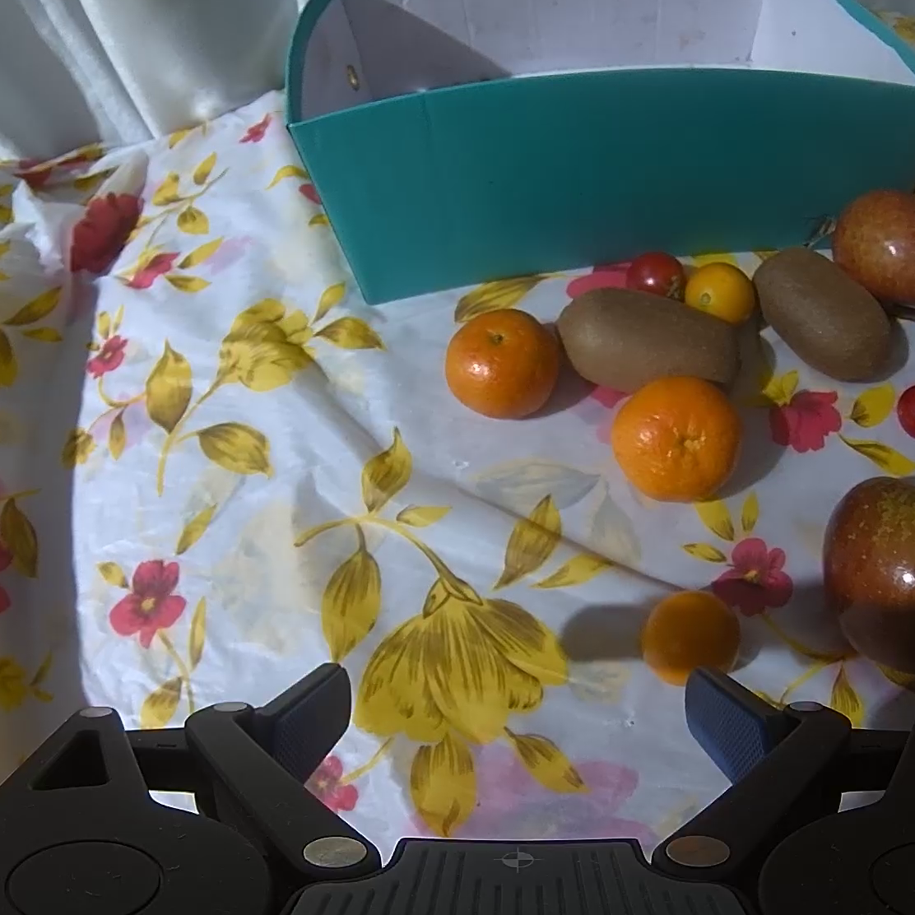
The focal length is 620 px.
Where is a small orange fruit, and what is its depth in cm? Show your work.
Location: (689, 633)
Edges: (642, 649), (738, 621)
Apparent span = sqrt((738 - 642)**2 + (649 - 621)**2) = 100 px
Physical span ~ 3.3 cm
Distance from the camera = focal length * physical span / apparent span = 620 * 3.3 / 100 = 20.5 cm
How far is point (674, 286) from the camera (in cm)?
24.0
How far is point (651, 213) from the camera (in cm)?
24.1
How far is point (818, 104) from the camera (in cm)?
18.1
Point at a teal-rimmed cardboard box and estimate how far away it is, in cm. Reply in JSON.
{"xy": [479, 132], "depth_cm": 19.2}
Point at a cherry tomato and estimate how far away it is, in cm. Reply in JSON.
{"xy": [657, 273], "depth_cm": 24.3}
